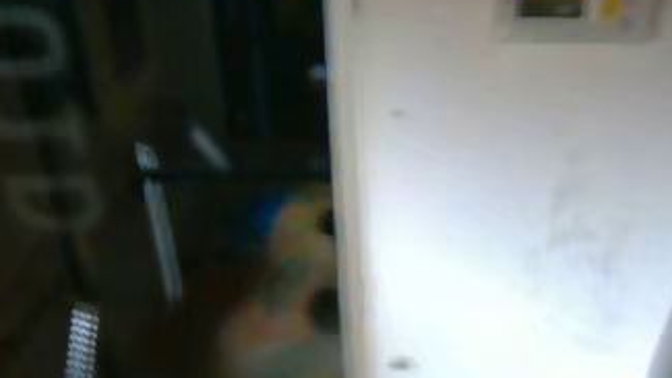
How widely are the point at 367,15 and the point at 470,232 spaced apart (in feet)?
0.727

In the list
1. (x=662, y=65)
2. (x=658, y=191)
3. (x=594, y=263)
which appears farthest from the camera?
(x=594, y=263)

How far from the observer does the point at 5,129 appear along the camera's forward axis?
216.6 cm

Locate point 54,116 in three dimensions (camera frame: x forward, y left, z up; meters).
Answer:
(2.144, 0.823, 0.218)

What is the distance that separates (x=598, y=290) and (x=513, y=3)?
0.305m

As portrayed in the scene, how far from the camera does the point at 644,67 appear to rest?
1.709ft

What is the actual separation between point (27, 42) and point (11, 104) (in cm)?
20.6

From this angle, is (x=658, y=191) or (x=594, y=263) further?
(x=594, y=263)

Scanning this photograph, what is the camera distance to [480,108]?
550mm

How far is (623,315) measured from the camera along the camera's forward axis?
25.47 inches

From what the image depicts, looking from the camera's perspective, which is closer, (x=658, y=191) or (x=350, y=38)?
(x=350, y=38)

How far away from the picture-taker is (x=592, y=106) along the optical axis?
541 millimetres

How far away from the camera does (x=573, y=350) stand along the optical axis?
0.673m

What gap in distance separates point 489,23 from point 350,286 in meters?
0.282

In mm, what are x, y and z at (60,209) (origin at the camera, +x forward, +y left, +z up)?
(2298, 861, -64)

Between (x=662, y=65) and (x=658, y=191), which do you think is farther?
(x=658, y=191)

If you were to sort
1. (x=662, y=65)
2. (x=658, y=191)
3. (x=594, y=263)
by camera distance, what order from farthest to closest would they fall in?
(x=594, y=263)
(x=658, y=191)
(x=662, y=65)

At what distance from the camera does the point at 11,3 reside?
1.985 metres

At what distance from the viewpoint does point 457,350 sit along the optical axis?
0.682 m

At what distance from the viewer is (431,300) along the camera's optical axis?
65.3cm

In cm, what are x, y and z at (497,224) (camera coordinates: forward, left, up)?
(60.5, -14.9, -3.2)

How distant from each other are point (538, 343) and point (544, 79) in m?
0.288

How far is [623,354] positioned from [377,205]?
12.42 inches
